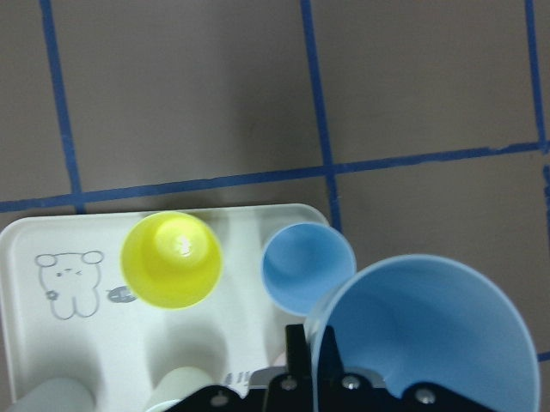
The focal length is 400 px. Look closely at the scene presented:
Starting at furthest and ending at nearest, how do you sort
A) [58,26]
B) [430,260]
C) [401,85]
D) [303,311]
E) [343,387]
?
[401,85] > [58,26] > [303,311] > [430,260] > [343,387]

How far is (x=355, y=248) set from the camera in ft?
1.33

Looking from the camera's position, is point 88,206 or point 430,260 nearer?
point 430,260

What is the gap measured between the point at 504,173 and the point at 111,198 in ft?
1.31

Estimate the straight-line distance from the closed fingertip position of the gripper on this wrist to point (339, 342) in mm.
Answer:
57

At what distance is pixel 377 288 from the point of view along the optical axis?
0.21 meters

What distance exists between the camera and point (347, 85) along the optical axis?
15.56 inches

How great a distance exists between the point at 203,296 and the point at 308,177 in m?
0.16

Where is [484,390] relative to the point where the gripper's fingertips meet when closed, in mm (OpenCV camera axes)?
(73, 19, 5)

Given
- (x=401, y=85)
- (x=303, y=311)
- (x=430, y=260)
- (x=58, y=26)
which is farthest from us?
(x=401, y=85)

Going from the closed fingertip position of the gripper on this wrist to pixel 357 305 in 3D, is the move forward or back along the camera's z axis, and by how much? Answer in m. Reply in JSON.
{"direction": "forward", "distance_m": 0.052}

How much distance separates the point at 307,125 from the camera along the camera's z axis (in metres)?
0.39

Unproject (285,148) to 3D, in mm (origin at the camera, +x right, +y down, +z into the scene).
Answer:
(8, -58, 390)

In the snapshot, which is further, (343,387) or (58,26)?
(58,26)

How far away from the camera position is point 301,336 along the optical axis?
147mm

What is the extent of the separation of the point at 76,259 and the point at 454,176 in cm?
38.1

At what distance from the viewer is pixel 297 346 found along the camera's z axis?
13.9 centimetres

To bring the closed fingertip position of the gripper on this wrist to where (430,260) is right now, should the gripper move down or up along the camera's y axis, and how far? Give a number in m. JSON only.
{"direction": "up", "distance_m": 0.036}

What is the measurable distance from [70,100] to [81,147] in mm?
43

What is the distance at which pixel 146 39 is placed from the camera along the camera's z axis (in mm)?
367

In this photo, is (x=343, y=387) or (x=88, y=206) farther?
(x=88, y=206)

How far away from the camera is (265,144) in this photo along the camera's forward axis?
387 millimetres

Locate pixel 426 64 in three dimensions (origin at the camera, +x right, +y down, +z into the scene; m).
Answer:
(0.152, -0.146, 0.405)

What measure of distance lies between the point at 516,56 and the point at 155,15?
367 mm

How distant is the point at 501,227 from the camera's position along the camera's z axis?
42.7 centimetres

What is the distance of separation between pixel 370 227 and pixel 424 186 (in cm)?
7.1

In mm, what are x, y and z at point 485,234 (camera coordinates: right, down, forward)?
(221, 29, 425)
